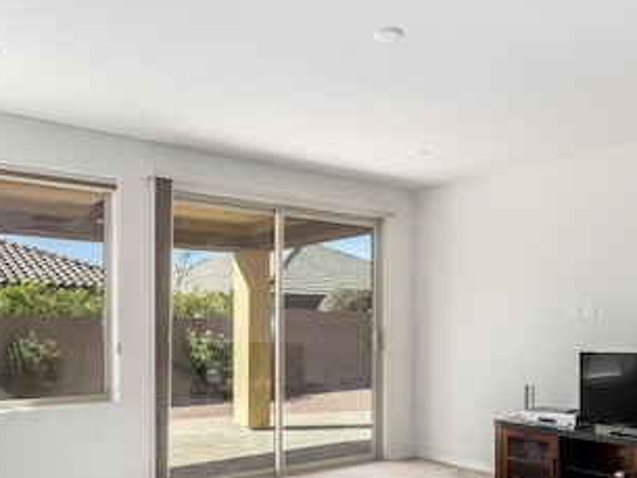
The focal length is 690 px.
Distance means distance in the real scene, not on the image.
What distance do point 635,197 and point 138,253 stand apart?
11.6 ft

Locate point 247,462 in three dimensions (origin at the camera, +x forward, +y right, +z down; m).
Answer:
(5.47, -0.59, 1.84)

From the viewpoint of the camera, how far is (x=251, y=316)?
565cm

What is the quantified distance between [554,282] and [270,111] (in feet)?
8.79

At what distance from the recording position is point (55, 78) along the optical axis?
3784 millimetres

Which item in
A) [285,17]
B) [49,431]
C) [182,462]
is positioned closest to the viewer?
[285,17]

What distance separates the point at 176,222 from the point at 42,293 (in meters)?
1.16

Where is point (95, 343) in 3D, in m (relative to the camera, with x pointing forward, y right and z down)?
(4.67, -1.56, 0.73)

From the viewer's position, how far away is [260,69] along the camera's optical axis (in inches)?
146

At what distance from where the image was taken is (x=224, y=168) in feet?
17.6

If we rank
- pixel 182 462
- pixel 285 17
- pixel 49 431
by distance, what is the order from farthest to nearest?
pixel 182 462, pixel 49 431, pixel 285 17

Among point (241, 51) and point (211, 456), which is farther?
point (211, 456)

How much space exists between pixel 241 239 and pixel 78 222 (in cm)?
140

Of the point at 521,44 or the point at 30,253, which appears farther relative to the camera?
the point at 30,253

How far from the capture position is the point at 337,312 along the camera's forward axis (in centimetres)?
622

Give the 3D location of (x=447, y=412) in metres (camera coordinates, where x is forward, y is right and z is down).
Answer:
(6.21, 1.17, 1.59)

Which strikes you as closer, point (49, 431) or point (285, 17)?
point (285, 17)

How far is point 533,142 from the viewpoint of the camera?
513 centimetres

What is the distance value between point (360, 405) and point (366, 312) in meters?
0.88

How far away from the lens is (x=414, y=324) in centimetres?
661

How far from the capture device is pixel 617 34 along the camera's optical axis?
3335 millimetres

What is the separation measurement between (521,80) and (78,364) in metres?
3.29

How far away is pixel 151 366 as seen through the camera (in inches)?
188
